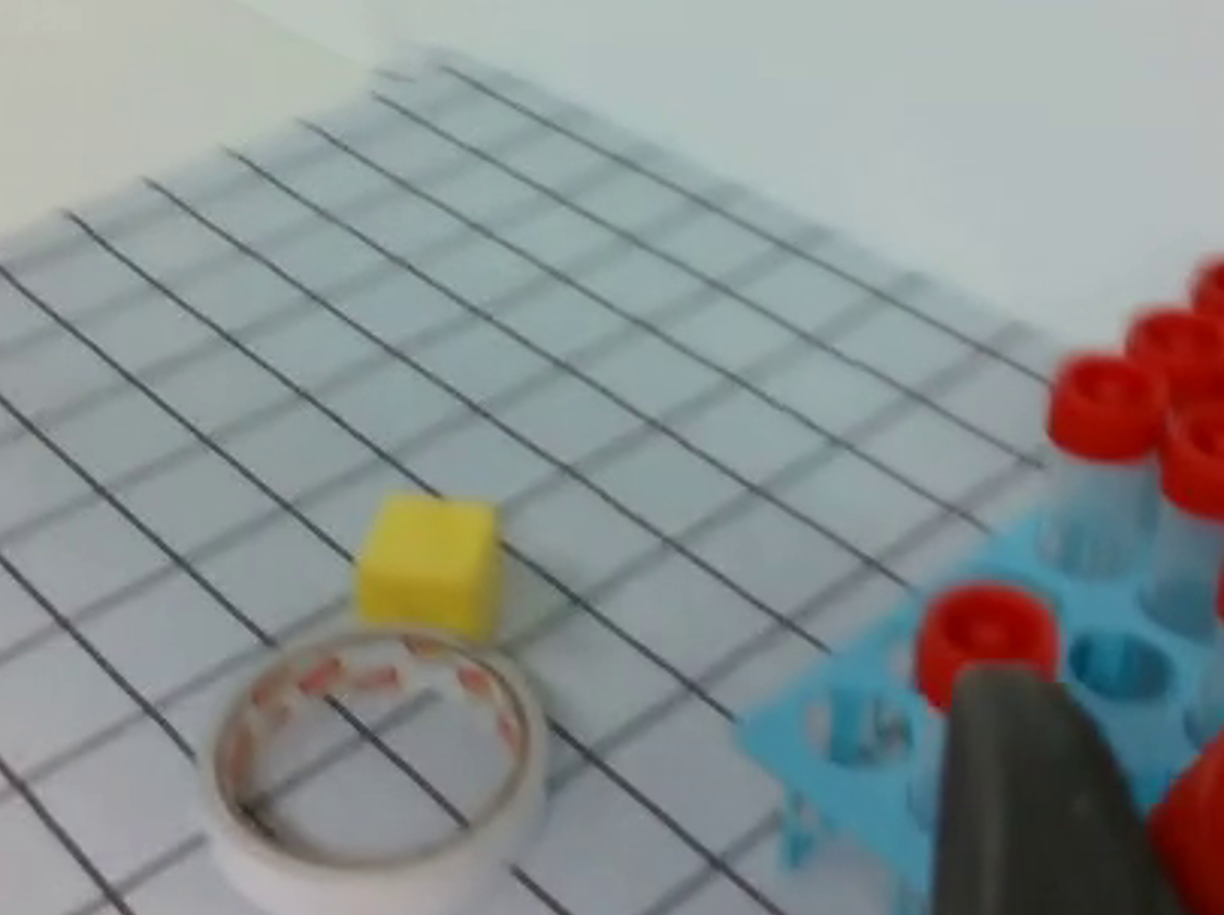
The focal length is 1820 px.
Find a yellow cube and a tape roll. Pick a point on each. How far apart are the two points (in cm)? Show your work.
Yellow cube: pixel (427, 566), depth ≈ 51.2 cm
Tape roll: pixel (379, 892), depth ≈ 43.9 cm
Offset in the image plane ≈ 6.7 cm
Depth offset = 51.2 − 43.9 = 7.3 cm
Straight-line distance = √(offset in the image plane² + depth offset²) = √(6.7² + 7.3²) = 9.9 cm
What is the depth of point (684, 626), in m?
0.54
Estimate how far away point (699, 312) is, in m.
0.67
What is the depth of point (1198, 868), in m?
0.10
